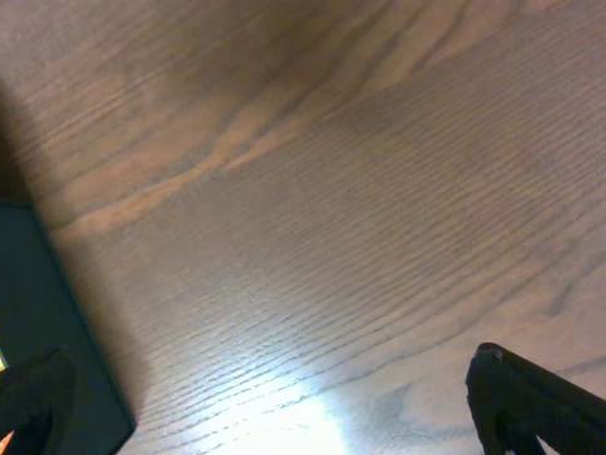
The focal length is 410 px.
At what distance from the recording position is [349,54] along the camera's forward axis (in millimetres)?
280

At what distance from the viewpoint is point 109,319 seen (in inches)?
11.03

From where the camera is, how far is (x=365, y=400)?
277mm

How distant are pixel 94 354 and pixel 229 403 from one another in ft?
0.326

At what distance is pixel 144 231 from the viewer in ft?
0.920

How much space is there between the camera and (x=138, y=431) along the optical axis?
0.279 metres

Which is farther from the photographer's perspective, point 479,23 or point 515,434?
point 479,23

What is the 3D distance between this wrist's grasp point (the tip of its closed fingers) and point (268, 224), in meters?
0.189

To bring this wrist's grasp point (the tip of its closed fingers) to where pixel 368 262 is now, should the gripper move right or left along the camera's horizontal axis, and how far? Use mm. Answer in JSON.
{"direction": "right", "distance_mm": 51}

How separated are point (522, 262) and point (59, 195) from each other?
320mm

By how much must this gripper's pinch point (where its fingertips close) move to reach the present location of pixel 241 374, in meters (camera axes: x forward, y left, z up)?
(0.184, 0.033, -0.066)

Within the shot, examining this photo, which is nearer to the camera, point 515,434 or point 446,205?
point 515,434

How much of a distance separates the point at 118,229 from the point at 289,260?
12.4cm

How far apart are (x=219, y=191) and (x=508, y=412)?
0.749 feet

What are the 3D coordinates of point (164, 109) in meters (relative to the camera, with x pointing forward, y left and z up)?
(0.281, 0.098, 0.084)

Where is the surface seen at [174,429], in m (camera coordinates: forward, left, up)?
(0.279, 0.090, -0.141)

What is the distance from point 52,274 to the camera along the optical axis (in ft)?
0.880

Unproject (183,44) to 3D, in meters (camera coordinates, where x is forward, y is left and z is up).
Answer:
(0.282, 0.084, 0.129)

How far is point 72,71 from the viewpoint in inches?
11.14

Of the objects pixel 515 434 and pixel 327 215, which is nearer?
pixel 515 434

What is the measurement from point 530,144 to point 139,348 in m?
0.296

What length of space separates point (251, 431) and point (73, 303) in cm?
15.3

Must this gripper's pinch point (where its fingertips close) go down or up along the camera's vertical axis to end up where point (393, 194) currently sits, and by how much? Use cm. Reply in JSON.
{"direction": "up", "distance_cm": 5.7}

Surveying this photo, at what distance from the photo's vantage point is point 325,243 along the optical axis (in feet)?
0.913

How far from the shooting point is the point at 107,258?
0.921 ft
